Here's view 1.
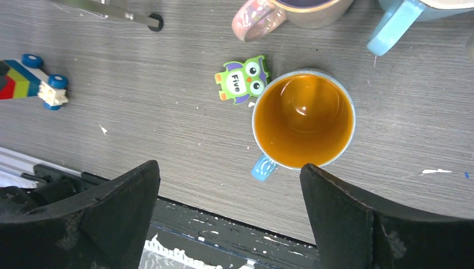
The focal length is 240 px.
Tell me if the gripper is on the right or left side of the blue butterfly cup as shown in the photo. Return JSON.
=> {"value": "left"}
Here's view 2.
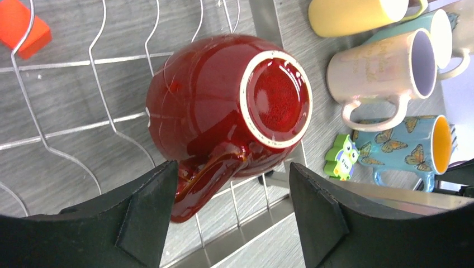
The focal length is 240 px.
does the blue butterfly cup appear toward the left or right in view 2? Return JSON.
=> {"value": "right"}
